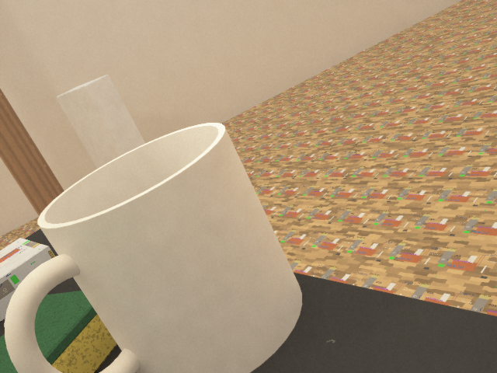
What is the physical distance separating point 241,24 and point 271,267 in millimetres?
3731

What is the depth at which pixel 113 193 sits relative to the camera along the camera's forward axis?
252 mm

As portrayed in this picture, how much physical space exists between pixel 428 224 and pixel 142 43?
2.722 m

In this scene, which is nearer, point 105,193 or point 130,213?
point 130,213

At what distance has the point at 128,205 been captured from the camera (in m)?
0.173

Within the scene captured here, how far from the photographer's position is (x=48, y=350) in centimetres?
23.2

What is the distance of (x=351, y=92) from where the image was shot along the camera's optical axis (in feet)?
10.089

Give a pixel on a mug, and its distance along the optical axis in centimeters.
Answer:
[166, 261], 18.2 centimeters

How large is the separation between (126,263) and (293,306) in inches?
3.17

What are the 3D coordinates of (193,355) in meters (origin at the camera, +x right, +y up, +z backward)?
(-0.022, -0.067, -0.197)

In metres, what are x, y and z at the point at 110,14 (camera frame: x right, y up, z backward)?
(-0.967, 1.207, -3.456)

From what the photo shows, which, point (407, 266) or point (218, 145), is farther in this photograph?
point (407, 266)

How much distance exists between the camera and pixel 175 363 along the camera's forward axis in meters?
0.199

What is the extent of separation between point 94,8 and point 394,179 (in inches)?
101.52

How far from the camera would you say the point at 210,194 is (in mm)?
187

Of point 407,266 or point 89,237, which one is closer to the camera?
point 89,237

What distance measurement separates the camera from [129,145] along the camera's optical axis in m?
2.321

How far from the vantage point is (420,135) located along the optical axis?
2054 millimetres
